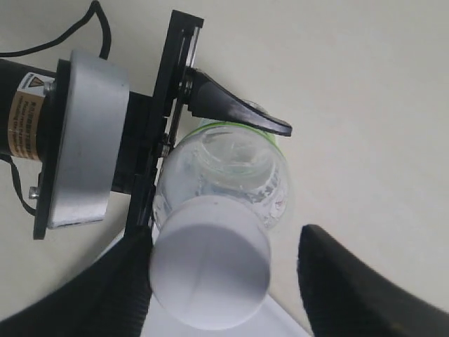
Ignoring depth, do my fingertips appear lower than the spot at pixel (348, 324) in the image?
No.
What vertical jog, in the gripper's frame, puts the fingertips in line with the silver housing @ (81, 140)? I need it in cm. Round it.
For the arm to point straight at the silver housing @ (81, 140), its up/down shift in the tool frame is 3 centimeters up.
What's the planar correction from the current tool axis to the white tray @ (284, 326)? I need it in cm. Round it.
In the tool frame, pointing the fingers straight at the white tray @ (284, 326) calls for a shift of 5 centimeters to the right and 17 centimeters down.
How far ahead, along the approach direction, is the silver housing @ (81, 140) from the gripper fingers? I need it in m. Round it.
Around 0.02 meters forward.
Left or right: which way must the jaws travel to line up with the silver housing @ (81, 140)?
Left.
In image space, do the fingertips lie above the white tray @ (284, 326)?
Yes.
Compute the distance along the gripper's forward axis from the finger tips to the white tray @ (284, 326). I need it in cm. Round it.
Still 13 centimeters.
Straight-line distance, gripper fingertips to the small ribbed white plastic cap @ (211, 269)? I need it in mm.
The small ribbed white plastic cap @ (211, 269) is 28 millimeters away.
